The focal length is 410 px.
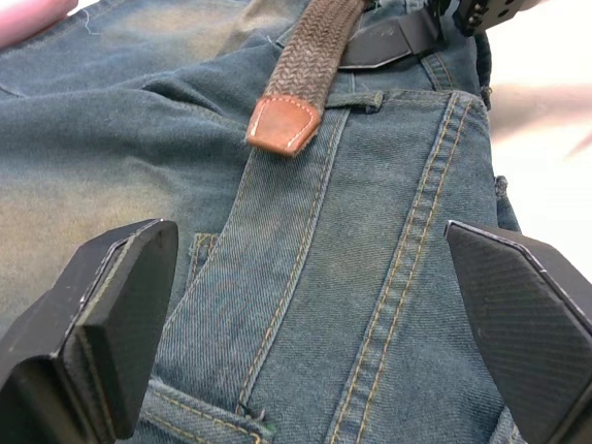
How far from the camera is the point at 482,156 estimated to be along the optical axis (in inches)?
7.91

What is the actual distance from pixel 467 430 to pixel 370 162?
0.12 metres

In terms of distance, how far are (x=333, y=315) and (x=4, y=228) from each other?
168 mm

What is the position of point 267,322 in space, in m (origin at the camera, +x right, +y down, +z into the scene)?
(-0.012, 0.042, 0.167)

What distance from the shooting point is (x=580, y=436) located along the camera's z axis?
64 mm

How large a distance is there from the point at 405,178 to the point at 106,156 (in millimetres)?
157

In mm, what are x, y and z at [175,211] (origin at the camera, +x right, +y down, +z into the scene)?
(-61, -5, 203)

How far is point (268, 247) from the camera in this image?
187 millimetres

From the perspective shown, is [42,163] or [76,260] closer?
[76,260]

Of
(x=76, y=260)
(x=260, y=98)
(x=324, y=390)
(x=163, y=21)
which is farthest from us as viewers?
(x=163, y=21)

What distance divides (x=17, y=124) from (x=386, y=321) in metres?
0.22

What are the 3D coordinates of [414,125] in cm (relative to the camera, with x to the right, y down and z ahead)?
(6.0, -4.9, 21.1)

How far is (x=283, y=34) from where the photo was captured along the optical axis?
0.862 feet

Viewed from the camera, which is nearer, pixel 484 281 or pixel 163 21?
pixel 484 281

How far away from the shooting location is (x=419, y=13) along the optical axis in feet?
0.82

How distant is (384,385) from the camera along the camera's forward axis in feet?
0.49

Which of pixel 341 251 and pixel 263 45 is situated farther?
pixel 263 45

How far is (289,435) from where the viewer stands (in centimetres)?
14.0

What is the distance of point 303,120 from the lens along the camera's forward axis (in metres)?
0.21

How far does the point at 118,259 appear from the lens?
71 mm

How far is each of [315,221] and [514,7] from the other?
6.33 inches

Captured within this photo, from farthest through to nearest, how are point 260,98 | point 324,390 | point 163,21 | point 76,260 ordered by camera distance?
point 163,21, point 260,98, point 324,390, point 76,260

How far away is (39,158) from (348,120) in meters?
0.17
